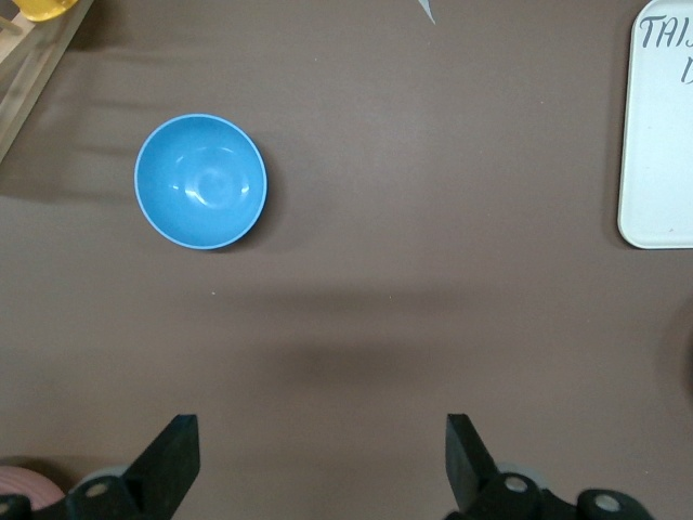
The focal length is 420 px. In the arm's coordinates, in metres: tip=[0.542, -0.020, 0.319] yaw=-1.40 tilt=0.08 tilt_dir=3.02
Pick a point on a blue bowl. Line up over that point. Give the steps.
Blue bowl: pixel (200, 180)
Spot straight below the gripper: (347, 272)
Error right in the image ≈ -0.157 m
Error up in the image ≈ 0.107 m
Image right, in the arm's axes = (cos(yaw), sin(yaw)) = (cos(-1.40), sin(-1.40)) = (0.170, -0.985)
Image up, in the arm's axes = (-sin(yaw), cos(yaw)) = (0.985, 0.170)
Move = error right × image right + error up × image up = -0.157 × (0.170, -0.985) + 0.107 × (0.985, 0.170) = (0.079, 0.173) m
New position = tip + move = (0.542, -0.020) + (0.079, 0.173) = (0.621, 0.153) m
Length of the move = √(0.079² + 0.173²) = 0.190 m
Lined up already (within 0.02 m)? 0.190 ≥ 0.02, so no
